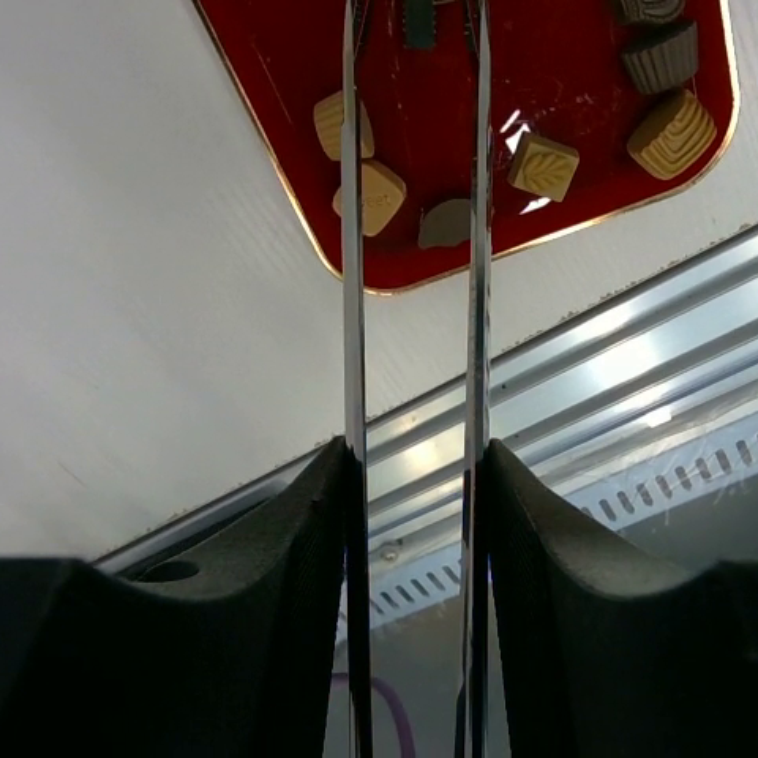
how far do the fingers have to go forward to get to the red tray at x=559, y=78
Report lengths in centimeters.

15.6 cm

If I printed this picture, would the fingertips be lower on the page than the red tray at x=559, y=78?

Yes

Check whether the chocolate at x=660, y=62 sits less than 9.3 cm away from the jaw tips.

No

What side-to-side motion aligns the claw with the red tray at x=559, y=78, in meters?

0.054 m right

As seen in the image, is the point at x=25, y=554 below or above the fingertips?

Below

